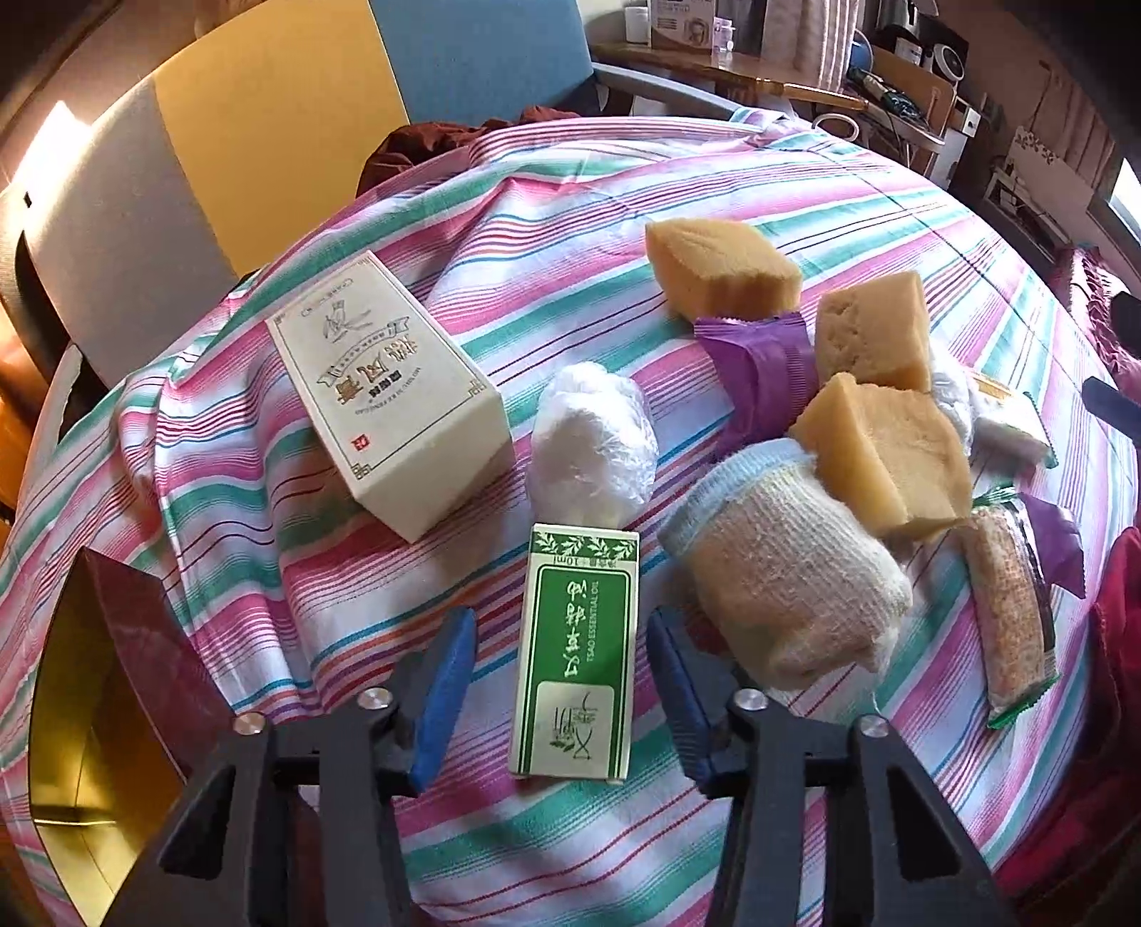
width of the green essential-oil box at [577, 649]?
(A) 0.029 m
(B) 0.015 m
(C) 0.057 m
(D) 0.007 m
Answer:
A
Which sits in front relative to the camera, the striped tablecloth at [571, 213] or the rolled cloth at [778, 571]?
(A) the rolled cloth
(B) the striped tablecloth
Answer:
A
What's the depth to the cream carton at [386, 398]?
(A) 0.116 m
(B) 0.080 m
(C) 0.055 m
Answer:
A
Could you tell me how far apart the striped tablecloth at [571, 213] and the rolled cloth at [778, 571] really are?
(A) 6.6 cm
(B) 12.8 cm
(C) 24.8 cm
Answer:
C
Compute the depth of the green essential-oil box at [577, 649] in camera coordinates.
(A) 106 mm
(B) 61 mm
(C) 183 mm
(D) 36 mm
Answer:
A
